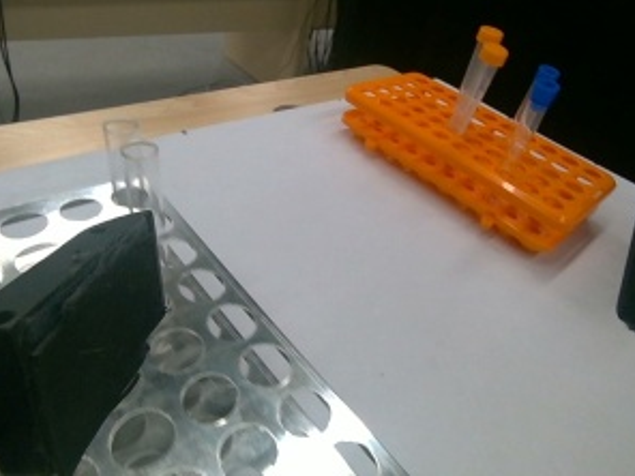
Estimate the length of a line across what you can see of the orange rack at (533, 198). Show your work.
Physical size ≈ 24.0 cm
Edges: (345, 94), (585, 219)
Size in pixels = √((585 - 345)² + (219 - 94)²) = 271 px
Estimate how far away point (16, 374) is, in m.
0.056
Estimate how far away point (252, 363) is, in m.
0.173
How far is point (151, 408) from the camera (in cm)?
15.2
